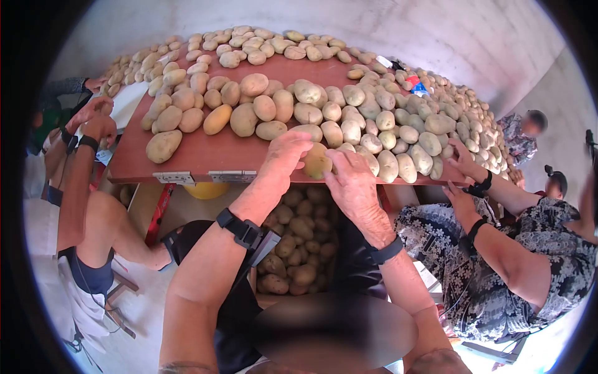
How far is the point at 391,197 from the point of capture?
0.772 m

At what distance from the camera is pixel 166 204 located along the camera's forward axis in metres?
0.625

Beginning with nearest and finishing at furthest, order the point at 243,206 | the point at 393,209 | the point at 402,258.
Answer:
the point at 243,206 < the point at 402,258 < the point at 393,209

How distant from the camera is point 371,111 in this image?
490 mm

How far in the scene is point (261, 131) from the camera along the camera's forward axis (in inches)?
15.54

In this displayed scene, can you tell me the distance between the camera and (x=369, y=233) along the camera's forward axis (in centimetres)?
28.7

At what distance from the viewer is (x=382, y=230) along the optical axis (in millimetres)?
286

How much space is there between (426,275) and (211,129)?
1106mm

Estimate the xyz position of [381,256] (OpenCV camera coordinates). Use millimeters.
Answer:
(106, 101, 282)

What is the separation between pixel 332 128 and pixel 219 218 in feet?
1.052

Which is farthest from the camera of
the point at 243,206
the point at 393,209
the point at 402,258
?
the point at 393,209

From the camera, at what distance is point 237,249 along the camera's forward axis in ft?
0.757

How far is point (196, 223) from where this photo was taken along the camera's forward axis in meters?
0.283

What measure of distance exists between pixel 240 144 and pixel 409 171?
0.412 meters

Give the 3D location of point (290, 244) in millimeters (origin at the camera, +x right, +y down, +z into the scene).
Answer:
(-78, 157, 575)

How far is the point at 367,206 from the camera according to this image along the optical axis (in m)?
0.287

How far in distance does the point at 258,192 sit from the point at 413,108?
1.711ft

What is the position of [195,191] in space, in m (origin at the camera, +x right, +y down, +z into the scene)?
(-0.409, -0.005, 0.562)

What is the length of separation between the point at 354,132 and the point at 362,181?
0.669 feet

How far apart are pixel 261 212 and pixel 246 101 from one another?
30.6 cm

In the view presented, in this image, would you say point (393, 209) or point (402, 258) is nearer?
point (402, 258)

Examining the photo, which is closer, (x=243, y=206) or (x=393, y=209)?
(x=243, y=206)
